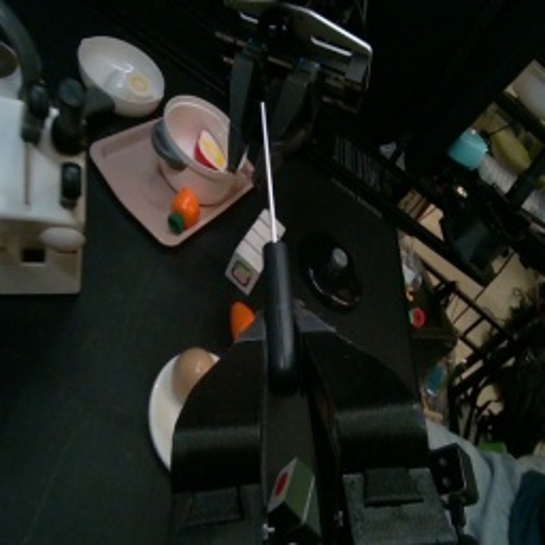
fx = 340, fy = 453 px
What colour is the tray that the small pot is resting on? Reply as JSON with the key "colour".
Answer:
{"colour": "pink"}
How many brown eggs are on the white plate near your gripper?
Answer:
One egg.
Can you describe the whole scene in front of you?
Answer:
I'm looking at a dark tabletop with what looks like toy kitchenware and food, including a small pot on a tray, a white bowl, and an egg on a plate. A tool with a black handle and a thin metal shaft or blade is in front of my gripper. There's a black round lid to the right, a white appliance-like object at the left edge, and a cluttered area in the background on the right.
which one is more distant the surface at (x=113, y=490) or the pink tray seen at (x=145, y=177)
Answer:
It would be the pink tray seen at (x=145, y=177).
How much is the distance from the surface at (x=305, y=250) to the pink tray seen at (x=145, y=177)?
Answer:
It's about 231 mm.
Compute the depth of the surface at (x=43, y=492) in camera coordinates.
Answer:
Estimated at 246 mm.
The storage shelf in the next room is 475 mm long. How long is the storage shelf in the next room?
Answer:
The storage shelf in the next room is 475 mm long.
